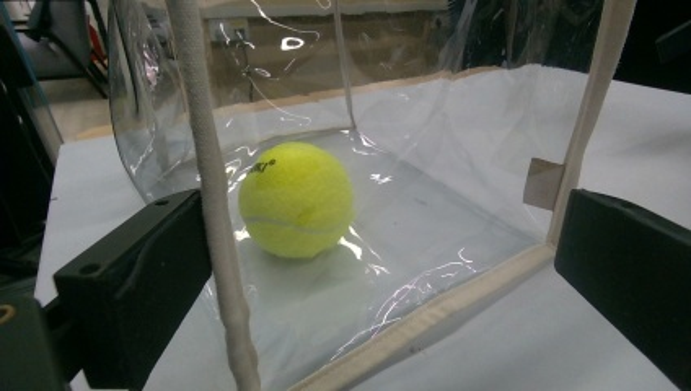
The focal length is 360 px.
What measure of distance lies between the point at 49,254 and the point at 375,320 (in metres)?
0.21

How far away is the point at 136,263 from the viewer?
0.06 metres

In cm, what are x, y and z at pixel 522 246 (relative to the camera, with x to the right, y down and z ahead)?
(11.7, 3.4, 23.4)

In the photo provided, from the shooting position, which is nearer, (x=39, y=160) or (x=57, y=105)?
(x=39, y=160)

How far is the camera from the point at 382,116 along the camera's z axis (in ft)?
1.47

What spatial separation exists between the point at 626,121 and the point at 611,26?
1.248 feet

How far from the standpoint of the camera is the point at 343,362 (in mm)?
162

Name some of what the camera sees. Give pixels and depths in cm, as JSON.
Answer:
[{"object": "ball", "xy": [297, 199], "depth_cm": 19.3}, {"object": "box", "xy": [207, 163], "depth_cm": 7.7}]

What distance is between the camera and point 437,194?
287mm

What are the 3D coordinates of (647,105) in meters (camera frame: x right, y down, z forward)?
(0.434, -0.130, 0.504)

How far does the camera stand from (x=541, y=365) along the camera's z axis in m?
0.16

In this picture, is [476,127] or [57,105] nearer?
[476,127]

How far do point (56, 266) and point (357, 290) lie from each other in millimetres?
182

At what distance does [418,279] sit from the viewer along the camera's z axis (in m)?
0.21

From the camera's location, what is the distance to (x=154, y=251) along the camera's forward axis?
0.07 metres

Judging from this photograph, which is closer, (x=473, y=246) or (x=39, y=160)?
(x=473, y=246)

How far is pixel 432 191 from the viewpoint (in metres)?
0.29

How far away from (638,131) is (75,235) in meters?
0.58
